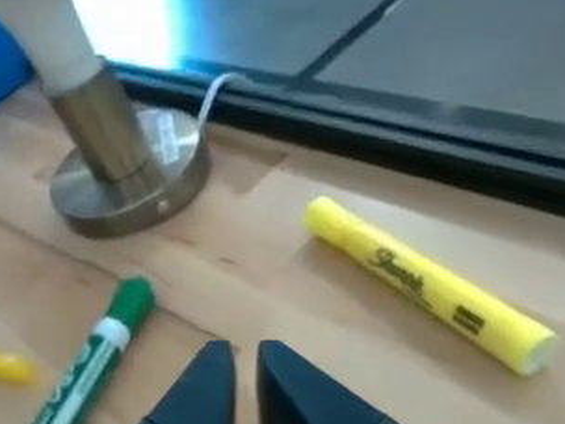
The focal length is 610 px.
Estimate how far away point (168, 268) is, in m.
0.315
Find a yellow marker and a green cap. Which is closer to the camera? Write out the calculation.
Yellow marker: pixel (512, 337), depth ≈ 20.9 cm
Green cap: pixel (132, 304), depth ≈ 28.4 cm
Compare the depths: 20.9 < 28.4
Closer to the camera: yellow marker
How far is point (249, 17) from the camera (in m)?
2.548
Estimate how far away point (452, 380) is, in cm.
22.4
